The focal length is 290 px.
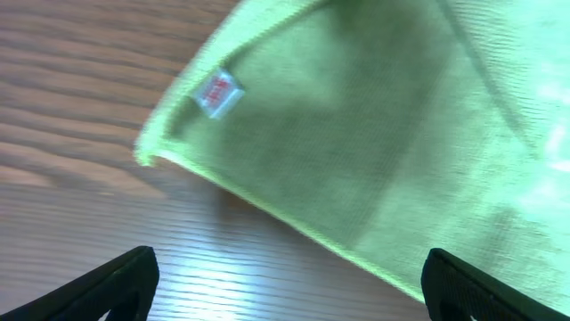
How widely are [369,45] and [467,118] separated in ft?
0.219

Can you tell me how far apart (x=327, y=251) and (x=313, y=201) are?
28 mm

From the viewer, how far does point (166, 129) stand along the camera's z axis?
0.503 feet

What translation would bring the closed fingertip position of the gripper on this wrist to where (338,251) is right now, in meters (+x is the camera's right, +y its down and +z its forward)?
(0.028, 0.014, 0.059)

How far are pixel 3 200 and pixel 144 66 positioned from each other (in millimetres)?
102

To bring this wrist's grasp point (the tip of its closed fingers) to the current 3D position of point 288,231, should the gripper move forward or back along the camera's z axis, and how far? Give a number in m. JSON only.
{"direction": "forward", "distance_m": 0.059}

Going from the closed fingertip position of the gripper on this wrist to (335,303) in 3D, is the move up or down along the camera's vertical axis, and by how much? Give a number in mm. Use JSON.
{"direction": "down", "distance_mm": 42}

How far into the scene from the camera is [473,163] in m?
0.157

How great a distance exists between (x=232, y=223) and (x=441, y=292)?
0.102 meters

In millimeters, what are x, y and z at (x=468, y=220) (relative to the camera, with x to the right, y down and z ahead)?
(99, 32, 156)

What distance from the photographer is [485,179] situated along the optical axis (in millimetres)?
157

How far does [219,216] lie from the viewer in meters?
0.153

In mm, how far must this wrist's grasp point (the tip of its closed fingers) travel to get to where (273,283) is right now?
66

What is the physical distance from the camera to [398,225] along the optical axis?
0.509 ft

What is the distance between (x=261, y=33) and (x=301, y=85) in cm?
3.5

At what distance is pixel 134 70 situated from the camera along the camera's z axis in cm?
15.4

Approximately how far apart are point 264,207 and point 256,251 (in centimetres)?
2.3

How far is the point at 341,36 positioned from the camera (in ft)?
0.516

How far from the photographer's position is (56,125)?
0.499 feet

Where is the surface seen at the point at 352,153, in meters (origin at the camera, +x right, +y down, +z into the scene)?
(0.035, -0.004, 0.156)

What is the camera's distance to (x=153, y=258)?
0.096 m

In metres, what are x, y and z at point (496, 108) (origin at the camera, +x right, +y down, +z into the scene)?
(0.115, -0.029, 0.158)
